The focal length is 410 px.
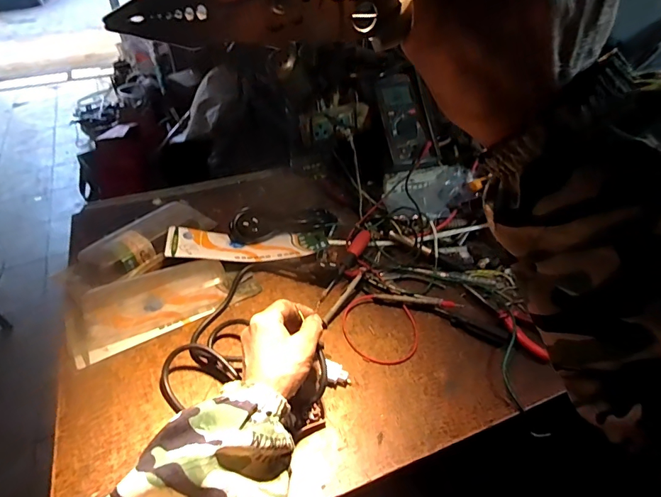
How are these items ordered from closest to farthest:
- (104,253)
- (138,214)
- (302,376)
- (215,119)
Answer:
(302,376) < (104,253) < (138,214) < (215,119)

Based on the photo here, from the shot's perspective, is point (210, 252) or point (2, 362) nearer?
point (210, 252)

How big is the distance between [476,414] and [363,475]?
0.150 m

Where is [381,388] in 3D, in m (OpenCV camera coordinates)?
(0.062, 0.169, 0.495)

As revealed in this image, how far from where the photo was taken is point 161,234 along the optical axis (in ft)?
2.146

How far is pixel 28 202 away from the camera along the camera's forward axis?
2.193 meters

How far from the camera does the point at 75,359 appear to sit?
0.504m

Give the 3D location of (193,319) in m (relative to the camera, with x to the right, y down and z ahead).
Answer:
(-0.187, 0.097, 0.562)

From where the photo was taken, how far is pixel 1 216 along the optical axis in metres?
2.144

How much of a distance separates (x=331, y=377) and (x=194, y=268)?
256 mm

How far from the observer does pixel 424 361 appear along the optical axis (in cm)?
52.6

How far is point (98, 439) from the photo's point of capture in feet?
1.424

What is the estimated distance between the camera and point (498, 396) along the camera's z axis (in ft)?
1.614

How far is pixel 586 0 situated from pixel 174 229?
60.7 centimetres

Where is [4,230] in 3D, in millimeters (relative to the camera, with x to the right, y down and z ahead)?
(-1633, -91, 2056)

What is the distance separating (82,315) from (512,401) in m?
0.552

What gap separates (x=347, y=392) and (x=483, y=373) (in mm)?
176

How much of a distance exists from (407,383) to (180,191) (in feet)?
1.879

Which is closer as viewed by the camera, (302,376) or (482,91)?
(482,91)

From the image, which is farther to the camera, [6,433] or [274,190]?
[6,433]

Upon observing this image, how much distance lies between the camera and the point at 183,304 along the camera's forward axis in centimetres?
57.4

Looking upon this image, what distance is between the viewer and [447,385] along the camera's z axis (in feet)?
1.644

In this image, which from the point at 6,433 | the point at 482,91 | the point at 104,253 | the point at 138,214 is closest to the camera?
the point at 482,91
